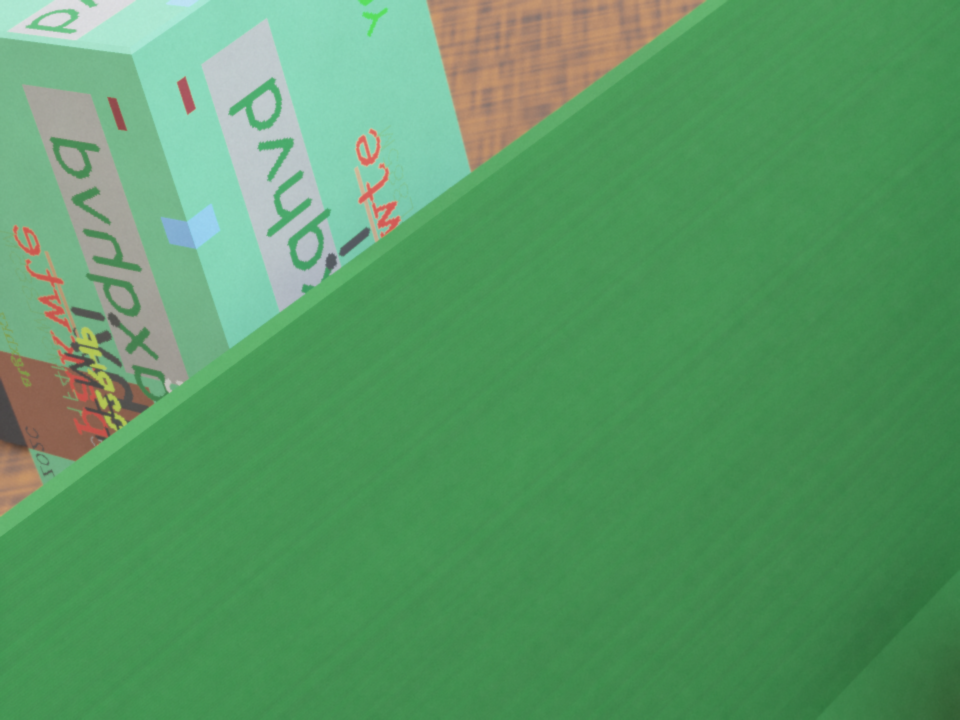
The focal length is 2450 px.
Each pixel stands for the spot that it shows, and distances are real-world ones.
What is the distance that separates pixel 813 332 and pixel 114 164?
16.5 cm

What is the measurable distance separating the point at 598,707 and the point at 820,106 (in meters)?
0.13

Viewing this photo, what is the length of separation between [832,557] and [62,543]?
0.21 metres

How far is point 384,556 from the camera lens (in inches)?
16.62

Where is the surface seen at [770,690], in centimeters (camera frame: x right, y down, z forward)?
(6.2, 7.0, 52.1)

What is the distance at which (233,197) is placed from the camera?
409mm

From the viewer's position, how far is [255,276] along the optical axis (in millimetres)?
416

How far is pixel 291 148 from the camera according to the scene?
418 mm

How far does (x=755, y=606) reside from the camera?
0.51 m

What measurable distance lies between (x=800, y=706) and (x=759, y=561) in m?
0.04

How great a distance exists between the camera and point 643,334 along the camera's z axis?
0.46m

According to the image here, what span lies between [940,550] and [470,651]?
6.21 inches

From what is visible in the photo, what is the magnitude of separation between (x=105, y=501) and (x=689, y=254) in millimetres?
141

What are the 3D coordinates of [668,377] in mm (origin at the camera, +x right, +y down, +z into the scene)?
(36, 3, 471)

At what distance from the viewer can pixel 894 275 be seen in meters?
0.52

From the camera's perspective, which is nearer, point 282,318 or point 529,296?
point 282,318

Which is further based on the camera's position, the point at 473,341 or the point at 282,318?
the point at 473,341

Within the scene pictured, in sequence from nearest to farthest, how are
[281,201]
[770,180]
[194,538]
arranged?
[194,538] → [281,201] → [770,180]

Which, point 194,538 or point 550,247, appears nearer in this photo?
point 194,538

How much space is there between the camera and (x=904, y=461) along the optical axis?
54.0 cm

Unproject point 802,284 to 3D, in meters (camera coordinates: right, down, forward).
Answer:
(0.066, -0.015, 0.497)

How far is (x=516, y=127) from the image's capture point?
2.692ft

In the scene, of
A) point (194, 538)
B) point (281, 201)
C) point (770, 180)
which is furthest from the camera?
point (770, 180)
